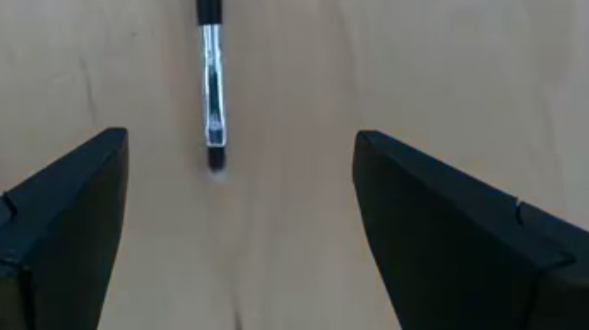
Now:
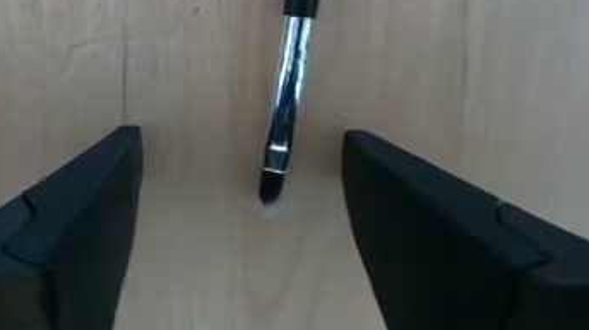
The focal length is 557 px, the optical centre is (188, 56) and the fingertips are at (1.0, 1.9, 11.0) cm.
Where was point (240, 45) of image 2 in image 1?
[172, 56]
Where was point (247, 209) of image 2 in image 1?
[202, 179]
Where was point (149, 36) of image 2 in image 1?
[103, 61]
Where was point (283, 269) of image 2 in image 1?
[241, 222]
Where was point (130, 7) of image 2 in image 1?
[84, 43]
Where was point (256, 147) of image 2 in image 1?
[199, 129]
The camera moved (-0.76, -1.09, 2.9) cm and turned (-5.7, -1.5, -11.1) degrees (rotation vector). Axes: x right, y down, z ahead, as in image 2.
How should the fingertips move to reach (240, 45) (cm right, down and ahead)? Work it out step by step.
In image 1: (172, 56)
Lens distortion: small
Corrected for the turn = (172, 56) rotated by (5.7, 1.5, 11.1) degrees = (192, -1)
Shift in x = 192 - 240 = -48 px
Pixels from centre = 192 - 188 = 4 px
Depth = (focal length * move right - pixels from centre * move ahead) / shift = (557 * (-0.76) - 4 * 2.9) / (-48) = (-423.32 - 11.6) / (-48) = -434.92 / (-48) = 9.1 cm
Right of the camera = (x - centre x) * depth / focal length = (240 - 188) * 9.1 / 557 = 0.8 cm
Down from the camera = (y - centre y) * depth / focal length = (45 - 56) * 9.1 / 557 = -0.2 cm
From the fingertips = (right, down, depth) - fingertips = (0.8, -0.2, 9.1) - (1.0, 1.9, 11.0) = (-0.2, -2.1, -1.9) cm
Between the fingers? no
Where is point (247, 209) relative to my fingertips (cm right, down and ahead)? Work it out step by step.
In image 1: (202, 179)
Lens distortion: small
Corrected for the turn = (202, 179) rotated by (5.7, 1.5, 11.1) degrees = (198, 124)
Shift in y = 124 - 209 = -85 px
Pixels from centre = 124 - 56 = 68 px
Depth = (focal length * move down - pixels from centre * move ahead) / shift = (557 * (-1.09) - 68 * 2.9) / (-85) = (-607.13 - 197.2) / (-85) = -804.33 / (-85) = 9.5 cm
Right of the camera = (x - centre x) * depth / focal length = (247 - 188) * 9.5 / 557 = 1.0 cm
Down from the camera = (y - centre y) * depth / focal length = (209 - 56) * 9.5 / 557 = 2.6 cm
From the fingertips = (right, down, depth) - fingertips = (1.0, 2.6, 9.5) - (1.0, 1.9, 11.0) = (0.0, 0.7, -1.5) cm
Between the fingers? yes
